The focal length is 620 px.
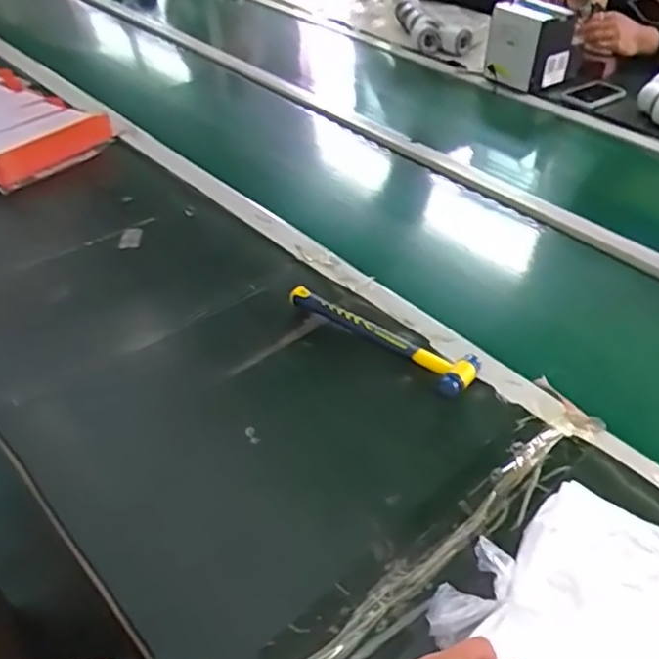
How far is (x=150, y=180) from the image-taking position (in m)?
1.018

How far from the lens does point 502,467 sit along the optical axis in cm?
58.3

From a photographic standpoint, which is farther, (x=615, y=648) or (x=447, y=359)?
(x=447, y=359)

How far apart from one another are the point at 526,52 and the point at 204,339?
912 mm

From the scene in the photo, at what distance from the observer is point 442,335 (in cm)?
73.6

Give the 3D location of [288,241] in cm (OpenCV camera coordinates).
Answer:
(-5.5, -12.3, 89.7)

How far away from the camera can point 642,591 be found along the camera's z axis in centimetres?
43.1

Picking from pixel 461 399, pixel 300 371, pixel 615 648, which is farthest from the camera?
pixel 300 371

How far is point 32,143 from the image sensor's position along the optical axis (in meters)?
1.023

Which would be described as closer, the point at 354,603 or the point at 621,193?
the point at 354,603

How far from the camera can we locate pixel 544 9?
120.0 cm

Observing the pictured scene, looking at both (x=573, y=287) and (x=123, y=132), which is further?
(x=123, y=132)

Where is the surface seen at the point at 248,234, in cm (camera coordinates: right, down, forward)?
(-10.9, -13.1, 88.3)

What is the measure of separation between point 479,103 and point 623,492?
3.531ft

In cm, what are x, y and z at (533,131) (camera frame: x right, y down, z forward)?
(46.2, -44.7, 138.1)

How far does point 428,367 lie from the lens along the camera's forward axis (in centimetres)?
67.7

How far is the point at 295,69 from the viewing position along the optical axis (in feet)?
8.268

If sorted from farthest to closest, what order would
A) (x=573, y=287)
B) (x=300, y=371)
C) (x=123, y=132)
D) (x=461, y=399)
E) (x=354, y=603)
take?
(x=123, y=132) → (x=573, y=287) → (x=300, y=371) → (x=461, y=399) → (x=354, y=603)

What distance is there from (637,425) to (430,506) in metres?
0.459

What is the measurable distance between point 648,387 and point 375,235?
1.163 meters

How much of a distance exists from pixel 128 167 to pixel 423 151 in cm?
49.6

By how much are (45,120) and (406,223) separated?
39.58 inches

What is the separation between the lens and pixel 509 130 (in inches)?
55.67
